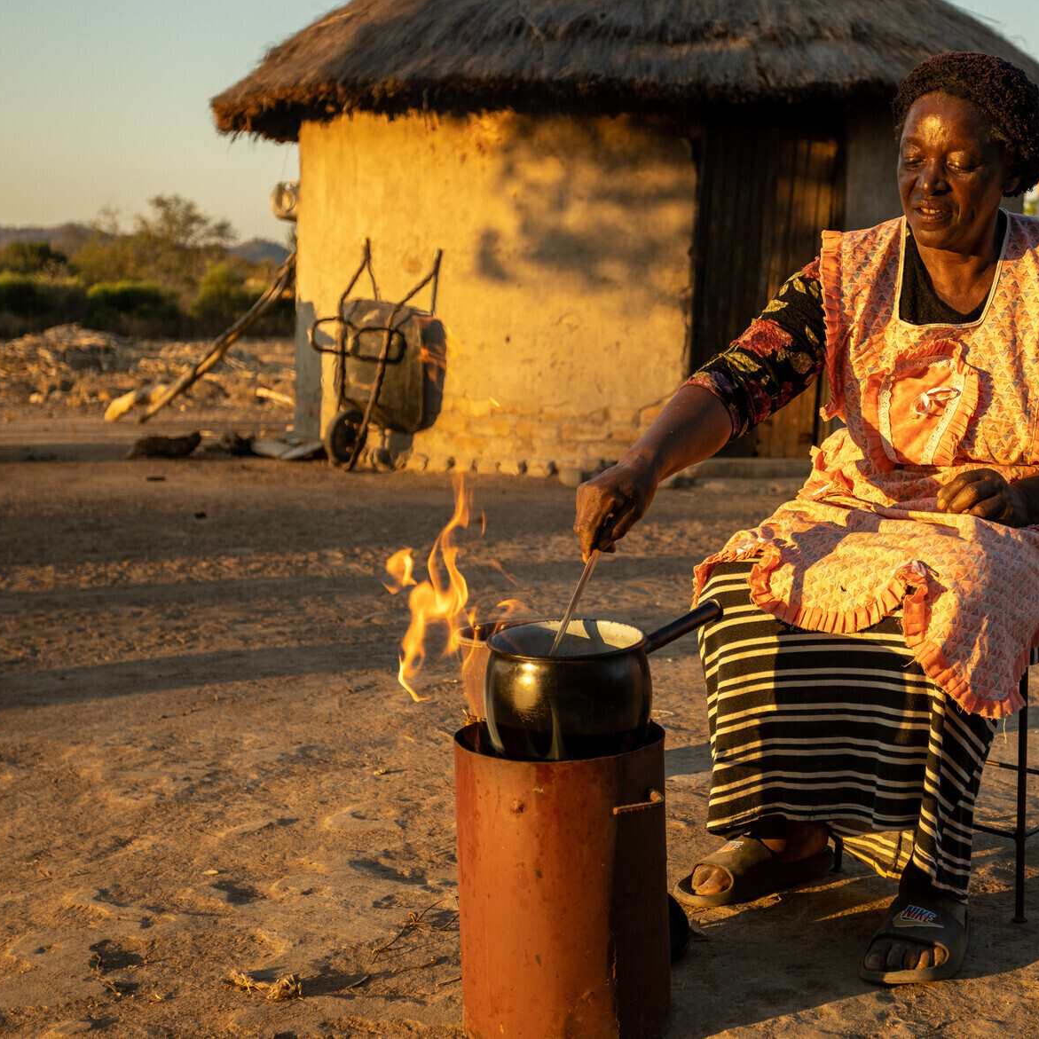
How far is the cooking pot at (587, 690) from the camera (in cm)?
196.2
